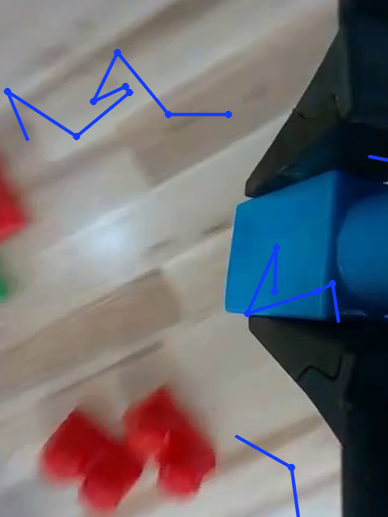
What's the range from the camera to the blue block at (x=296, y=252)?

79 millimetres

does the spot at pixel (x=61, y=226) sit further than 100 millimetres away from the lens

yep

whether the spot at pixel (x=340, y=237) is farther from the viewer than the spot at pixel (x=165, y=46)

nope

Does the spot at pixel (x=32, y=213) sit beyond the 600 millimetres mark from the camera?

nope

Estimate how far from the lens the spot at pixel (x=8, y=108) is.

253 millimetres

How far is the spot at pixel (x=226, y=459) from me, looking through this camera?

255 millimetres

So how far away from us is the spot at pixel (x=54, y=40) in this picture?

247 millimetres

